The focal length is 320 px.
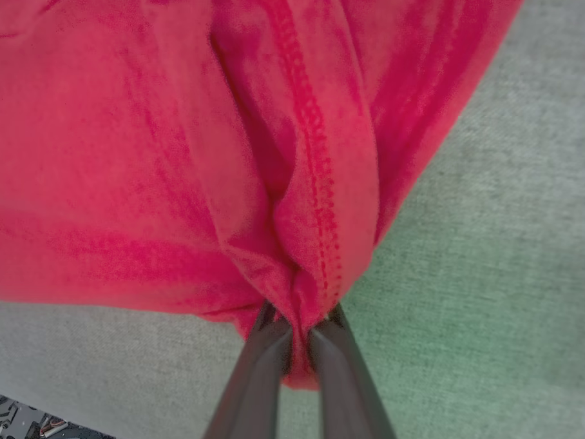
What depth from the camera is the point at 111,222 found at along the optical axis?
0.347 feet

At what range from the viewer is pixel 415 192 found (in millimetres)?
90

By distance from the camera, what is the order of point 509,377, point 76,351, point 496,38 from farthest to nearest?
point 76,351 > point 509,377 > point 496,38

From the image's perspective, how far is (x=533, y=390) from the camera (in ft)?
0.313

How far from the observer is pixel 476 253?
0.297 feet

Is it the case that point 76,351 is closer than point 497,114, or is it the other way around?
point 497,114

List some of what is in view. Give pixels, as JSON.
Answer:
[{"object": "bunched red hem", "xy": [318, 185]}]

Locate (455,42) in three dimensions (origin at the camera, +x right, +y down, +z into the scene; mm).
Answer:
(39, -43, 76)

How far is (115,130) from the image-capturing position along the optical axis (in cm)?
9.8

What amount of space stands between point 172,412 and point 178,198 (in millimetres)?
96

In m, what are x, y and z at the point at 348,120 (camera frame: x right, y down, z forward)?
(0.014, -0.024, 0.079)

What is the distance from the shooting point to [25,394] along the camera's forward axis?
15.6 cm

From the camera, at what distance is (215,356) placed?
120 mm

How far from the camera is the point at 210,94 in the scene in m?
0.086

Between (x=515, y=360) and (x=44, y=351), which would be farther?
(x=44, y=351)

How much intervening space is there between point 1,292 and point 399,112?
0.537ft

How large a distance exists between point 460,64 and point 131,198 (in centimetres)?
9.9

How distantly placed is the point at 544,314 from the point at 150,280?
0.402 ft
